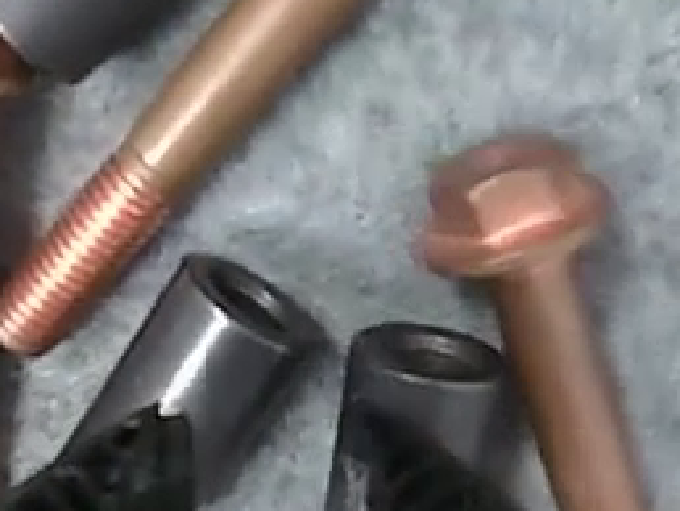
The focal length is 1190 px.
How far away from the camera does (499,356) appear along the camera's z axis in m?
0.135

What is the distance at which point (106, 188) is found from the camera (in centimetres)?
12.6

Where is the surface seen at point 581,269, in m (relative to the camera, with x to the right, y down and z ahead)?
(0.026, 0.002, 0.130)

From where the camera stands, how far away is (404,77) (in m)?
0.126

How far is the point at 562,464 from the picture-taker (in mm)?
134

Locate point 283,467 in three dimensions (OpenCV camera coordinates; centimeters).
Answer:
(-0.7, 2.5, 14.1)

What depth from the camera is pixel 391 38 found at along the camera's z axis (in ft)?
0.411

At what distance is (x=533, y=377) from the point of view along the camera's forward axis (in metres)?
0.131

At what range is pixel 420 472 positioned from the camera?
0.117 meters

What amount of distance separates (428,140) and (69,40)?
0.127 ft

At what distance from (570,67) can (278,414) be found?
0.051m

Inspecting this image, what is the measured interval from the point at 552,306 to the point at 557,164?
0.049 feet

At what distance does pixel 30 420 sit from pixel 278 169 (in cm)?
4.5

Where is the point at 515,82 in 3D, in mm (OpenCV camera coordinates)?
(18, -18, 126)

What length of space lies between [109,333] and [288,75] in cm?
3.9

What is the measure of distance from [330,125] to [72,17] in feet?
0.096

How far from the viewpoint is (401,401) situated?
0.128 m

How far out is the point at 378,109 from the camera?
128 millimetres
